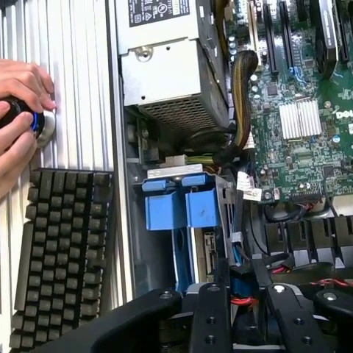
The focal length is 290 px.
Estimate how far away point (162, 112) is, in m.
0.246
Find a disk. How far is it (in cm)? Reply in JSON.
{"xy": [205, 254], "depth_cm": 22.0}
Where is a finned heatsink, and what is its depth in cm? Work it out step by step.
Pixel: (300, 119)
Opposite edges: (280, 122), (319, 115)
Size in pixels = sqrt((319 - 280)**2 + (122 - 115)**2) = 40 px
True size ~ 4.5 cm
Depth = focal length * true size / size in pixels = 290 * 4.5 / 40 = 32.6 cm
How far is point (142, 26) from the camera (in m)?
0.230
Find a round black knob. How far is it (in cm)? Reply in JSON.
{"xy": [12, 110], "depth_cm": 38.4}
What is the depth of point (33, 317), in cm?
38.0
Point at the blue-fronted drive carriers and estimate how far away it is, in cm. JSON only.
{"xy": [202, 209], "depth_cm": 21.7}
